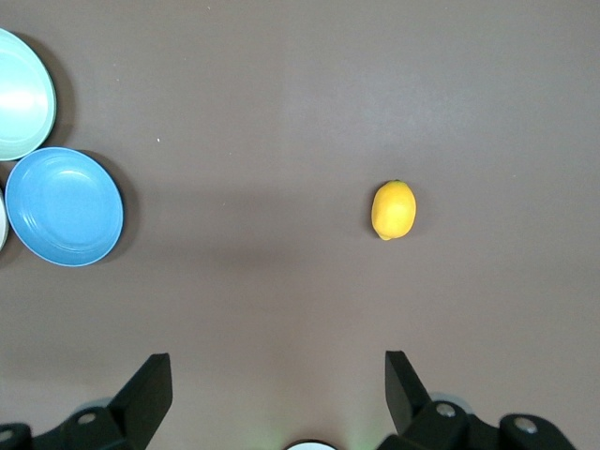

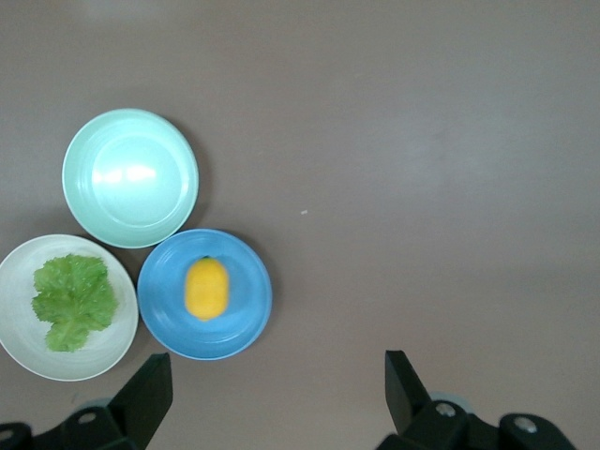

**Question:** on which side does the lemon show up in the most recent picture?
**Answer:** Left.

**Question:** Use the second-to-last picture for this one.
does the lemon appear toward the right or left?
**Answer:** Right.

